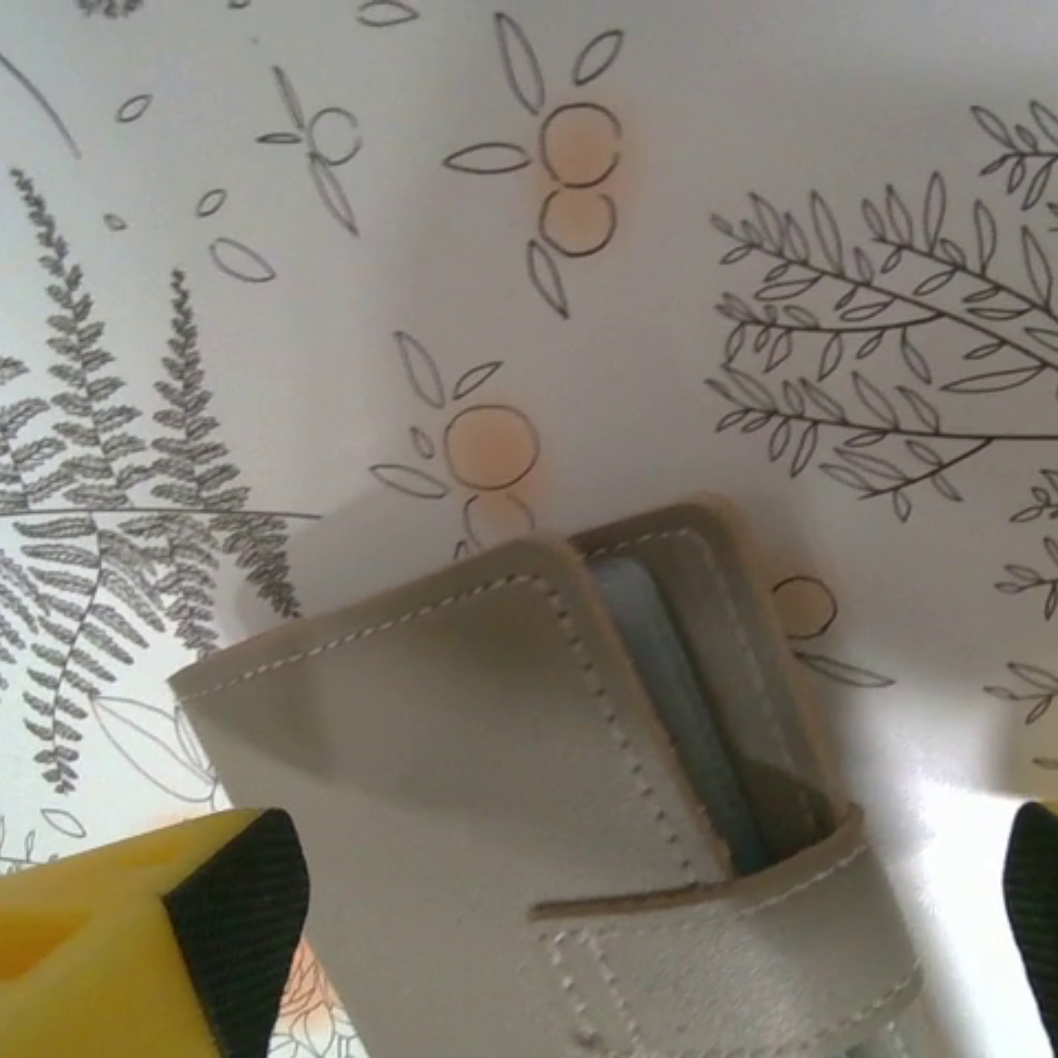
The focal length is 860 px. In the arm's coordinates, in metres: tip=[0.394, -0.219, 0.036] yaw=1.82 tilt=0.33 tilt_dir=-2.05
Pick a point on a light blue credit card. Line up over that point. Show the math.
Light blue credit card: at (668, 673)
Where the gripper would land: (652, 844)
Offset right in the picture ≈ 0.002 m
Offset up in the picture ≈ 0.018 m
Picture right, in the arm's axes = (cos(yaw), sin(yaw)) = (cos(1.82), sin(1.82)) = (-0.247, 0.969)
Picture up, in the arm's axes = (-sin(yaw), cos(yaw)) = (-0.969, -0.247)
Move = offset right × picture right + offset up × picture up = 0.002 × (-0.247, 0.969) + 0.018 × (-0.969, -0.247) = (-0.018, -0.003) m
Goal = tip + move = (0.394, -0.219) + (-0.018, -0.003) = (0.376, -0.222) m
Length of the move = √((-0.018)² + (-0.003)²) = 0.018 m
Lined up already (within 0.02 m)? 0.018 < 0.02, so yes
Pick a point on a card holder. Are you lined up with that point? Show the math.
Card holder: at (516, 772)
Where the gripper would land: (652, 844)
Offset right in the picture ≈ -0.015 m
Offset up in the picture ≈ 0.008 m
Picture right, in the arm's axes = (cos(yaw), sin(yaw)) = (cos(1.82), sin(1.82)) = (-0.247, 0.969)
Picture up, in the arm's axes = (-sin(yaw), cos(yaw)) = (-0.969, -0.247)
Move = offset right × picture right + offset up × picture up = -0.015 × (-0.247, 0.969) + 0.008 × (-0.969, -0.247) = (-0.004, -0.017) m
Goal = tip + move = (0.394, -0.219) + (-0.004, -0.017) = (0.390, -0.236) m
Length of the move = √((-0.004)² + (-0.017)²) = 0.017 m
Lined up (within 0.02 m)? 0.017 < 0.02, so yes
